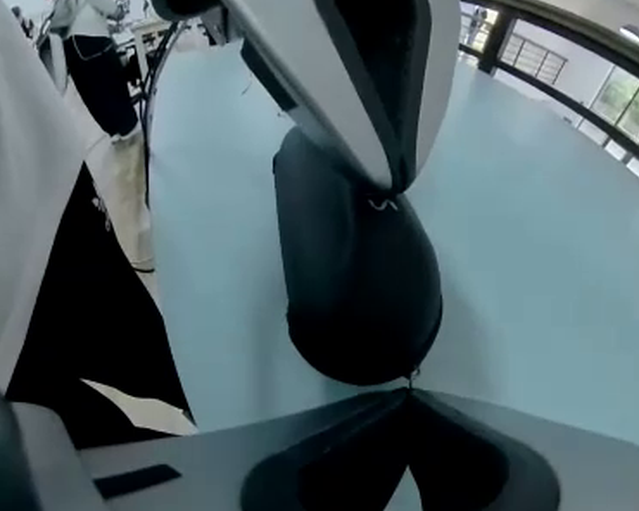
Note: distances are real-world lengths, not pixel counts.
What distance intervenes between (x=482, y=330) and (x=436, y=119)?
0.116m

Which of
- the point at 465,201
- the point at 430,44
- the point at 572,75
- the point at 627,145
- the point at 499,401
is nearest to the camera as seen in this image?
the point at 430,44

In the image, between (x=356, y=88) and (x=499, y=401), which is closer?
(x=356, y=88)

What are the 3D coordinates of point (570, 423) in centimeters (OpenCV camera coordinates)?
(13.1, 9.9, 8.4)

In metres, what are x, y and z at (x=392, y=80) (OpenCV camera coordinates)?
(0.023, -0.066, 0.085)

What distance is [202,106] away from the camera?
1.024 ft

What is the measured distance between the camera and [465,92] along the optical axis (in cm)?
40.1

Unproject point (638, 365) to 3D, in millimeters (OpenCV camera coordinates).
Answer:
(219, 83, 85)

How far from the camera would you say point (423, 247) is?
0.373 feet

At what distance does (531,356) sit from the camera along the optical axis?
0.360 ft

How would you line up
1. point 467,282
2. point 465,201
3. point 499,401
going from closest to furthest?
point 499,401 < point 467,282 < point 465,201

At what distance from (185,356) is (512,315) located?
186mm

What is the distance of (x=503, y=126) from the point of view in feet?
1.019

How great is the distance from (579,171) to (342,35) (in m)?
0.405

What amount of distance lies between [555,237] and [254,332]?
245mm

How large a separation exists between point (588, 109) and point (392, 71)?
2.667ft

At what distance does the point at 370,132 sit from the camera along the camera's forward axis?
85 millimetres

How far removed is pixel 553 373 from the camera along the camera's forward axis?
0.330ft

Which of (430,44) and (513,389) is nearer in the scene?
(430,44)

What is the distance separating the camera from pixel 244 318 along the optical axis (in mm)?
141

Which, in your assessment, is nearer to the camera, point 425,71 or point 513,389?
point 425,71

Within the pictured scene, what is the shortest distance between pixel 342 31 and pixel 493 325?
6.23 inches

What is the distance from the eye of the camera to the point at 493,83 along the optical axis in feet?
1.620
